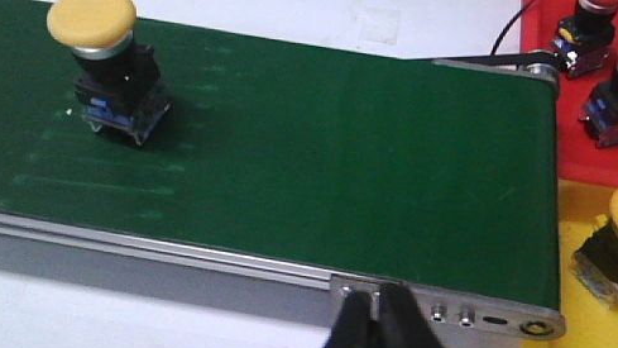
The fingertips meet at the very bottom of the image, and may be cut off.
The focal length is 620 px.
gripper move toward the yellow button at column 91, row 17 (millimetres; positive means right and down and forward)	(-131, -35, 197)
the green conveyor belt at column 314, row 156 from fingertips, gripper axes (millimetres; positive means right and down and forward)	(-34, 41, 221)
